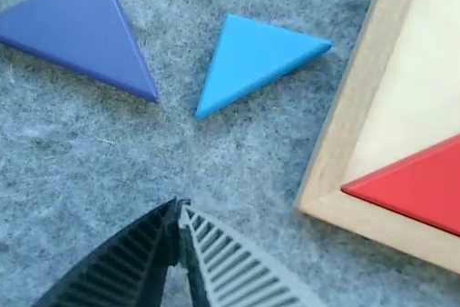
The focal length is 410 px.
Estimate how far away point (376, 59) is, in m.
0.124
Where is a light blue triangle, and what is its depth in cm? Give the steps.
Location: (247, 61)
Edges: (229, 14), (265, 84)
Span in the image = sqrt((265 - 229)^2 + (84 - 14)^2) = 79 px
Physical span ≈ 2.4 cm
Distance = focal length * physical span / span in the image = 410 * 2.4 / 79 = 12.5 cm
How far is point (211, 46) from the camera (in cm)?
13.6
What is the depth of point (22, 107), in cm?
13.8
